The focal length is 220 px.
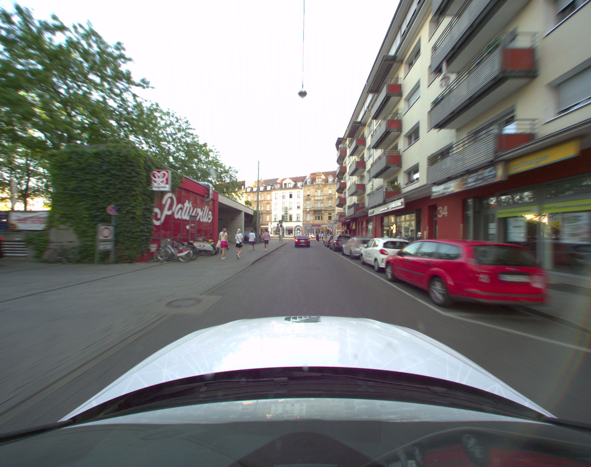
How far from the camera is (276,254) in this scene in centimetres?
1701

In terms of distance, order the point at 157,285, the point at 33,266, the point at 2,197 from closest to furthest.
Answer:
the point at 157,285 < the point at 33,266 < the point at 2,197

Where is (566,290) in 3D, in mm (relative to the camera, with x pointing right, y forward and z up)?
(6946, 5762, -1507)

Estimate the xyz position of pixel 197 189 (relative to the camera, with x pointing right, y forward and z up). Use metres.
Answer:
(-7.45, 16.14, 3.10)

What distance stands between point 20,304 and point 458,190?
13.8 metres

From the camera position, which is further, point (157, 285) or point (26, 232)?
point (26, 232)

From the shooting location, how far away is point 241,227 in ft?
93.7

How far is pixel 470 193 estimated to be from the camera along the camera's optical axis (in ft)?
33.4

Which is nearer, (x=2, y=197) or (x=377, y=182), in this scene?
(x=377, y=182)

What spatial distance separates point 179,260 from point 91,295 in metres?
5.80

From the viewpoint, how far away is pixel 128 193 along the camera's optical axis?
398 inches

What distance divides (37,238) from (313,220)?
6217 cm

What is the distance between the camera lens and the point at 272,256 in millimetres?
15837

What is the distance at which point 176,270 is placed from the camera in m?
9.12

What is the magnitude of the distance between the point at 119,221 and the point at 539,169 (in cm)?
1634

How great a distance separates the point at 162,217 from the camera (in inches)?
483

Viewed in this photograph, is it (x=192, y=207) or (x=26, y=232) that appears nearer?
(x=26, y=232)

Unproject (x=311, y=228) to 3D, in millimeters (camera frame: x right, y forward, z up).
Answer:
(3788, 70285, 1070)

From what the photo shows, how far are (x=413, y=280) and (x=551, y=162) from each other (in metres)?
4.91

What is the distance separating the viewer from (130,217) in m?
10.0

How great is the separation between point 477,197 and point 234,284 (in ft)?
37.0

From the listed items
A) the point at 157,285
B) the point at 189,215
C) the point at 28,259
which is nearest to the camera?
the point at 157,285

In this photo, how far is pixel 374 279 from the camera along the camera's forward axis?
7.82 m
